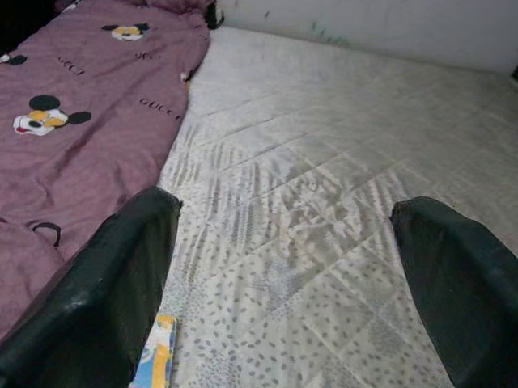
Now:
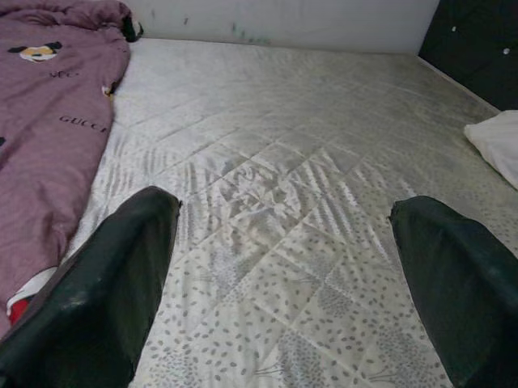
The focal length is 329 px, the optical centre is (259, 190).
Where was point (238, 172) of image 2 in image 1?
[301, 181]
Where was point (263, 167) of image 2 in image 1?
[327, 179]
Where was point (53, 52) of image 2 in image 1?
[141, 33]
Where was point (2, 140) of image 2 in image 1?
[89, 115]
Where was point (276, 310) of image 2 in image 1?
[324, 335]
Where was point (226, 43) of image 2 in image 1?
[303, 40]
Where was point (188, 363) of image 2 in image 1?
[232, 370]
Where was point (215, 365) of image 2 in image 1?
[258, 378]
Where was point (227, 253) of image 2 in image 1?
[281, 264]
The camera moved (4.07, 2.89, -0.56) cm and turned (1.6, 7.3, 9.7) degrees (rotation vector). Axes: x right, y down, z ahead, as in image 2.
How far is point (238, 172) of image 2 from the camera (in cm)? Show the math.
In image 1: (301, 181)
Lens distortion: small
Without the rotation = (301, 181) rotated by (-1.6, -7.3, -9.7) degrees = (258, 187)
Parallax in x = 258 - 238 = 20 px
Pixels from centre = 258 - 259 = -1 px
Depth = (focal length * move right - pixels from centre * move ahead) / parallax = (329 * 4.07 - (-1) * (-0.56)) / 20 = (1339.03 - 0.56) / 20 = 1338.47 / 20 = 66.9 cm
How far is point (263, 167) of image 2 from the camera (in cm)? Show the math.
In image 1: (327, 179)
Lens distortion: small
Without the rotation = (327, 179) rotated by (-1.6, -7.3, -9.7) degrees = (282, 181)
Parallax in x = 282 - 263 = 19 px
Pixels from centre = 282 - 259 = 23 px
Depth = (focal length * move right - pixels from centre * move ahead) / parallax = (329 * 4.07 - 23 * (-0.56)) / 19 = (1339.03 - (-12.88)) / 19 = 1351.91 / 19 = 71.2 cm
